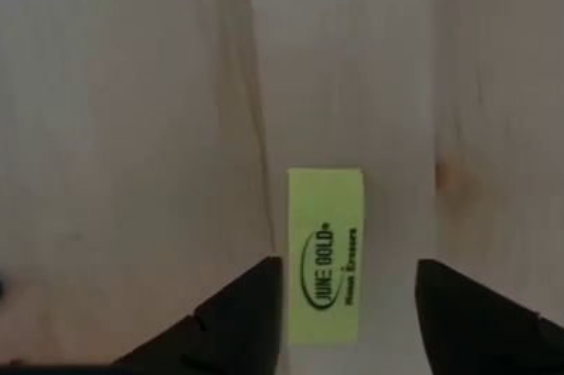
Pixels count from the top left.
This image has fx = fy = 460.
Planning a pinch grasp on the yellow-green eraser: how wide is it?
Options: 72 mm | 31 mm | 47 mm | 20 mm
20 mm
how long the yellow-green eraser in real life
Options: 24 mm | 52 mm
52 mm
What's the range from the camera to the yellow-green eraser?
Options: 197 mm | 462 mm | 129 mm | 302 mm
129 mm
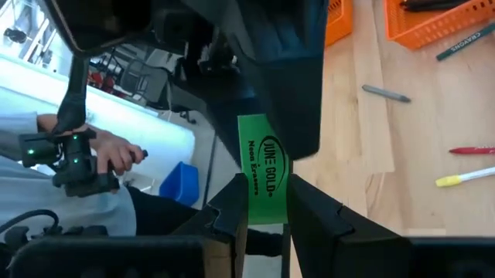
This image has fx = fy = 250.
Planning a pinch grasp on the green eraser: how wide is it?
Options: 4 mm | 20 mm | 9 mm | 43 mm
20 mm
how long the green eraser in real life
Options: 33 mm | 48 mm | 70 mm | 23 mm
48 mm
What's the range from the camera to the green eraser?
Options: 105 mm | 215 mm | 442 mm | 907 mm
105 mm
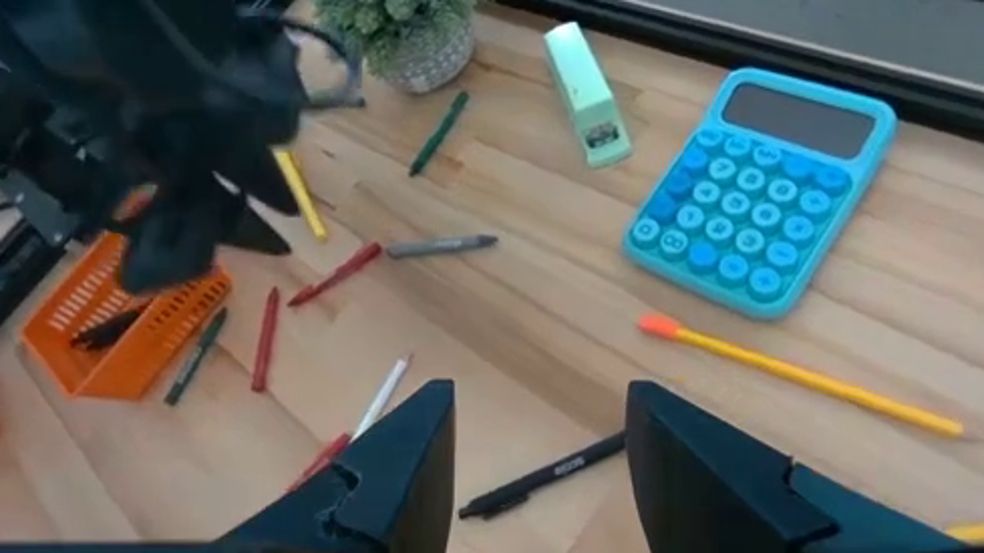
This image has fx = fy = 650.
Planning a pinch grasp on the calculator: how wide is it?
Options: 58 mm | 112 mm
112 mm
What's the range from the camera to the calculator?
Options: 264 mm | 905 mm | 398 mm | 600 mm
398 mm
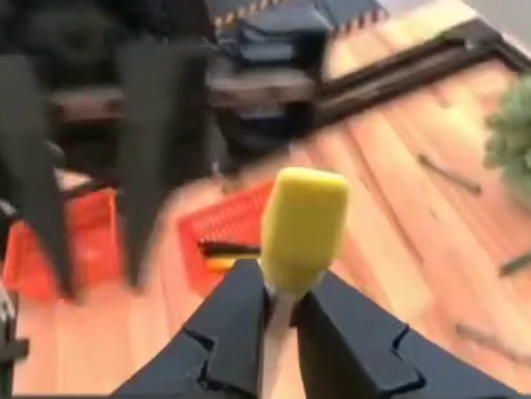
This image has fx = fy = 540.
Planning a pinch grasp on the yellow cap: how wide is it?
12 mm
What's the range from the camera to the yellow cap?
Options: 42 mm | 79 mm | 278 mm | 148 mm
79 mm
